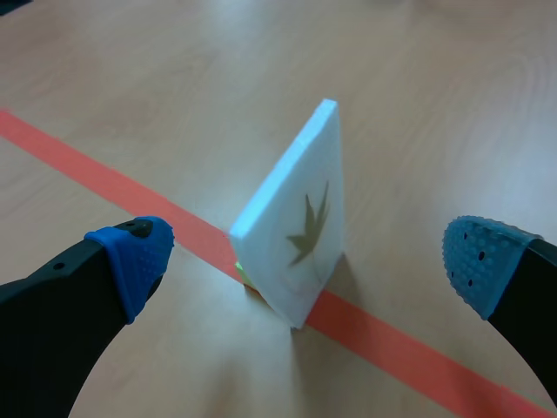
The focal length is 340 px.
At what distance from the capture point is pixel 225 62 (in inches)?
10.99

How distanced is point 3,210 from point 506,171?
1.010 feet

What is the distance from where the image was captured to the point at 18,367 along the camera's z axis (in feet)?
0.20

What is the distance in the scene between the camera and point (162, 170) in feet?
0.72

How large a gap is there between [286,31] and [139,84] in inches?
5.18

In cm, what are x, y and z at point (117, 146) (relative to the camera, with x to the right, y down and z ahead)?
(-11.4, -4.8, 23.7)

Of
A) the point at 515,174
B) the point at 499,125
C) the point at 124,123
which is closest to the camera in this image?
the point at 515,174

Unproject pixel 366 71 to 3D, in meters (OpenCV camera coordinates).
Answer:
(0.064, -0.107, 0.254)

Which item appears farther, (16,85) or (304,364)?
(16,85)

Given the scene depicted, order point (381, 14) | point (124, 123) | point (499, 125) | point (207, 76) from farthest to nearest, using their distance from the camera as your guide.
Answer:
point (381, 14) → point (207, 76) → point (124, 123) → point (499, 125)

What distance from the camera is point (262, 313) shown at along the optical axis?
6.44 inches

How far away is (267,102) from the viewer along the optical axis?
0.25 metres

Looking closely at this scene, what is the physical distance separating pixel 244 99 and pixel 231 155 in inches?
2.16

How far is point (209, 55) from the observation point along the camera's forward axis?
0.942 feet

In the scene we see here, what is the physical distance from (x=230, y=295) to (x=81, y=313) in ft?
0.32

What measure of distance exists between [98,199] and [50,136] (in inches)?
3.35

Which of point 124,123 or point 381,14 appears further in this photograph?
point 381,14

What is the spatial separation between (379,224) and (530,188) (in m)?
0.09

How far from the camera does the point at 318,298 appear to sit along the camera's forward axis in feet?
0.54

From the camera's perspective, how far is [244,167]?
0.21m

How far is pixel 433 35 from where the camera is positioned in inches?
10.70

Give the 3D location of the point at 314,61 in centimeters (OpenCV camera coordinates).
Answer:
(2.6, -12.1, 26.7)

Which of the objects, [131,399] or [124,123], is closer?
[131,399]
